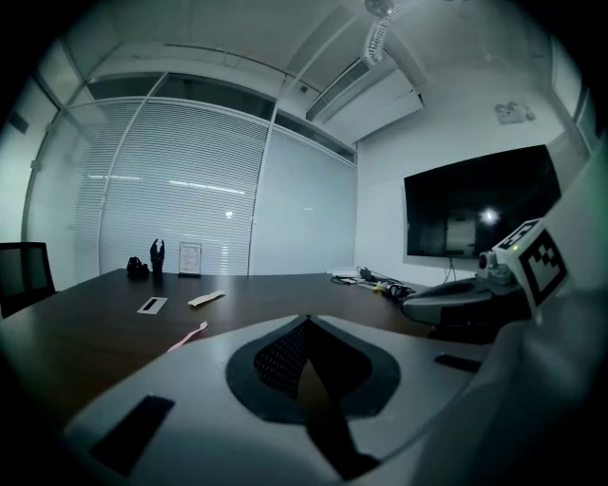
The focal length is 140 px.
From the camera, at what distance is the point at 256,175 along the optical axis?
1.20 m

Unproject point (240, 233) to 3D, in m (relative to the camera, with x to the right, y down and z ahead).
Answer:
(-0.557, -0.087, 1.151)

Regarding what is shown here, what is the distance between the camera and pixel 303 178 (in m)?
1.45

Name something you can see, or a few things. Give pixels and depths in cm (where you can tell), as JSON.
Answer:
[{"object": "pink toothbrush", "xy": [189, 335], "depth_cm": 31.1}, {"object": "wall screen", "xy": [479, 214]}]

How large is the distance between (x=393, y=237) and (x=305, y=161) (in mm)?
1256

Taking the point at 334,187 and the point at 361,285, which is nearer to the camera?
the point at 361,285

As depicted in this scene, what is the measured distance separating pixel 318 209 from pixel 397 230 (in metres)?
0.87

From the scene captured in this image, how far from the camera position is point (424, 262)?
3.505 ft

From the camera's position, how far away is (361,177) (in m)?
1.84

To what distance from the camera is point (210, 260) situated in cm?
101.9

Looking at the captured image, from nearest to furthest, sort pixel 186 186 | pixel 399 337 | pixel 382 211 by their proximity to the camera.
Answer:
pixel 399 337 → pixel 186 186 → pixel 382 211

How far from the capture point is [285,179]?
1.34 m

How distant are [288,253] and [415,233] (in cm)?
117.5

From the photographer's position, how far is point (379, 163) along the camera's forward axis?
5.177ft

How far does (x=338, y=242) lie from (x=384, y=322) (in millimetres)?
1235

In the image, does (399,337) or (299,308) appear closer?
(399,337)

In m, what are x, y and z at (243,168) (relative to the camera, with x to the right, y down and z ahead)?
(-0.559, -0.676, 1.130)

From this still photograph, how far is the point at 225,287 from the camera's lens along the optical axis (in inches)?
31.47
